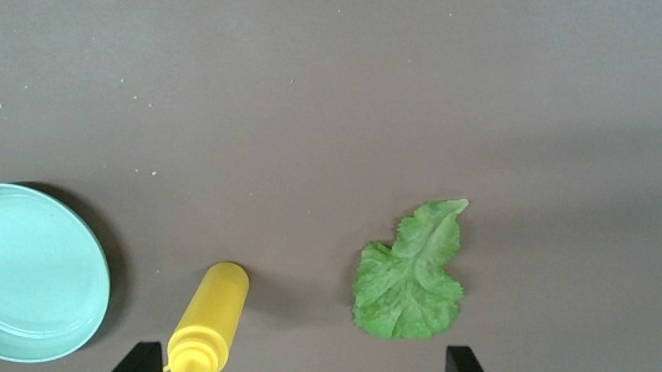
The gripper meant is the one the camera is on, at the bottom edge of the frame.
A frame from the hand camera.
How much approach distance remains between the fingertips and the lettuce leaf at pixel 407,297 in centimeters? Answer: 32.6 cm
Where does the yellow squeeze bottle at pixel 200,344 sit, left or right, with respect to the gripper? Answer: left
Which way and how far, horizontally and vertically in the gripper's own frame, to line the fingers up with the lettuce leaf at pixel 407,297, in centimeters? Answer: right 8.4 cm, then down 10.0 cm
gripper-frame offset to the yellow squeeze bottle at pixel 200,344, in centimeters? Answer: left 9.1 cm, then down 8.3 cm, then forward 18.4 cm
